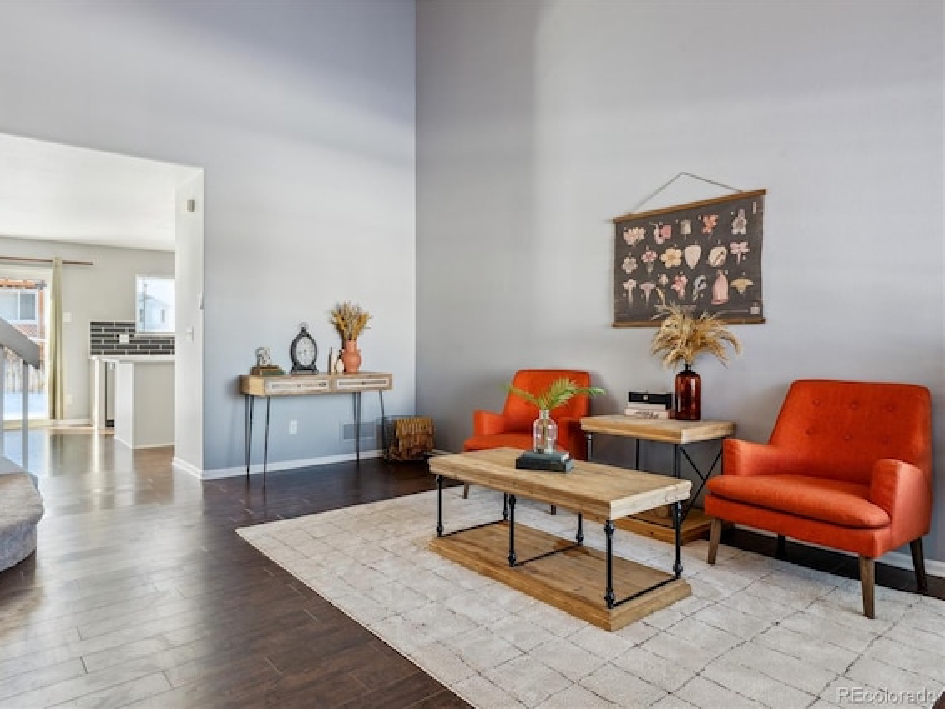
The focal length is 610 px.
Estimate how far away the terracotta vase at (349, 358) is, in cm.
544.1
